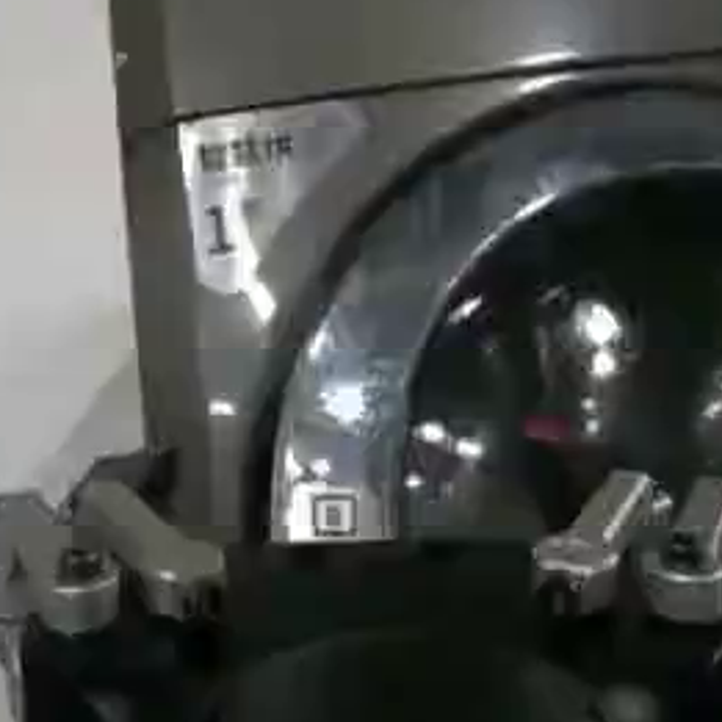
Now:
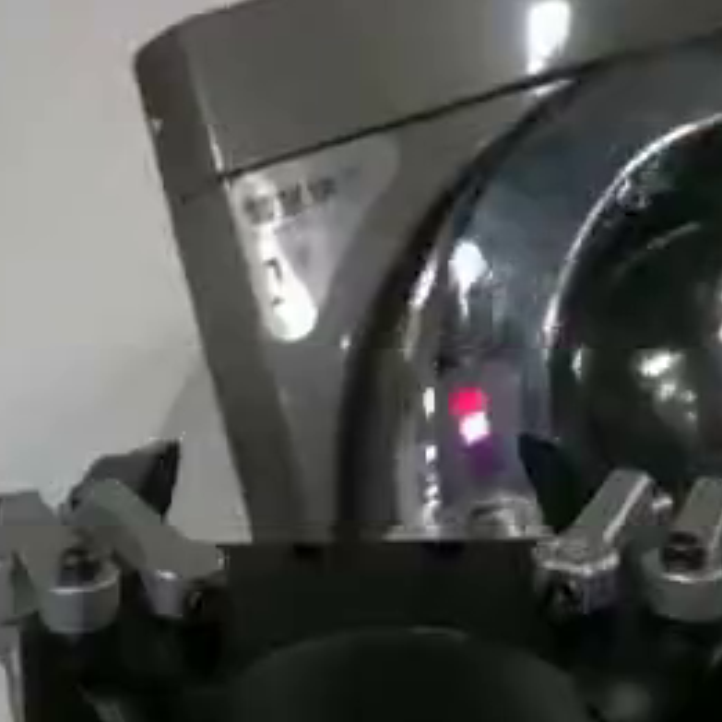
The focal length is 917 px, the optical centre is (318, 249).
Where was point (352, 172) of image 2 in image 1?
[312, 134]
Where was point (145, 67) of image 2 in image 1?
[118, 1]
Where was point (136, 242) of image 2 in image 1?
[102, 201]
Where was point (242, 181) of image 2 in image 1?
[198, 125]
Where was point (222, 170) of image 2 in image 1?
[180, 112]
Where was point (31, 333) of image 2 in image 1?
out of view
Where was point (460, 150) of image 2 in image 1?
[427, 130]
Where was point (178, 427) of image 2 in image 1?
[112, 393]
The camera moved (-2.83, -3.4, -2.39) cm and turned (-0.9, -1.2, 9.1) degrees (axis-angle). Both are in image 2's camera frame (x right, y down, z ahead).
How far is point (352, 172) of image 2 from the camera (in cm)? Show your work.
Match in image 1: (312, 134)
Lens distortion: small
Without the rotation = (312, 134) rotated by (0.9, 1.2, -9.1) degrees = (312, 120)
Parallax in y = 120 − 172 = -52 px
Pixels from centre = 120 − 249 = -129 px
Depth = (focal length × move down − pixels from centre × move ahead) ÷ parallax = (917 × (-3.4) − (-129) × (-2.39)) ÷ (-52) = (-3117.8 − 308.31) ÷ (-52) = -3426.11 ÷ (-52) = 65.9 cm
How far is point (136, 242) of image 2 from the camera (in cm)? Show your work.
Match in image 1: (102, 201)
Lens distortion: small
Without the rotation = (102, 201) rotated by (0.9, 1.2, -9.1) degrees = (116, 220)
Parallax in y = 220 − 242 = -22 px
Pixels from centre = 220 − 249 = -29 px
Depth = (focal length × move down − pixels from centre × move ahead) ÷ parallax = (917 × (-3.4) − (-29) × (-2.39)) ÷ (-22) = (-3117.8 − 69.31) ÷ (-22) = -3187.11 ÷ (-22) = 144.9 cm
